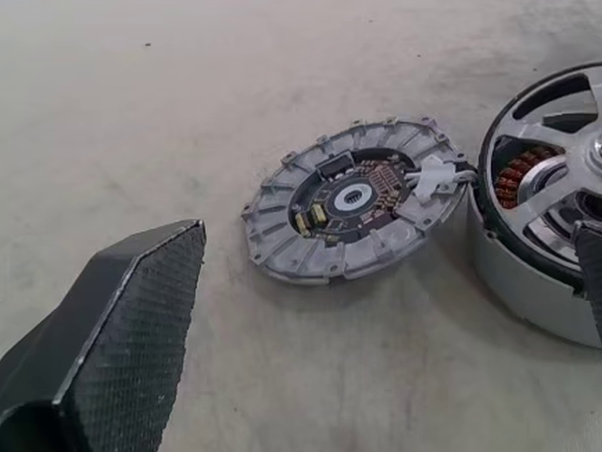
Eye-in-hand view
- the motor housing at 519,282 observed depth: 158 millimetres.
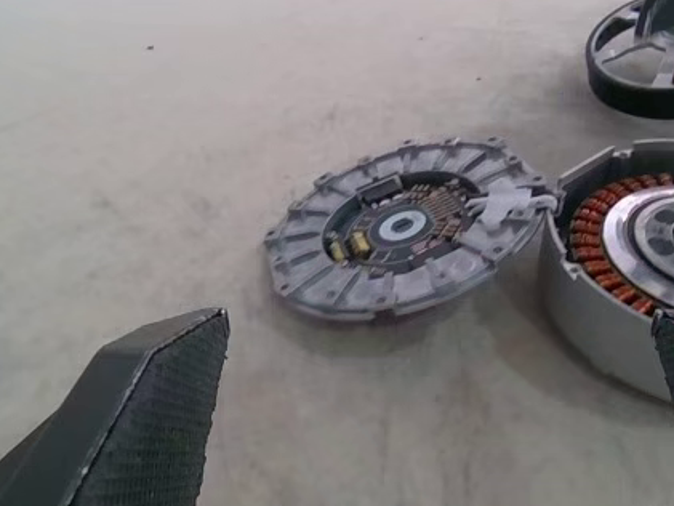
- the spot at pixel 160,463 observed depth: 78 millimetres.
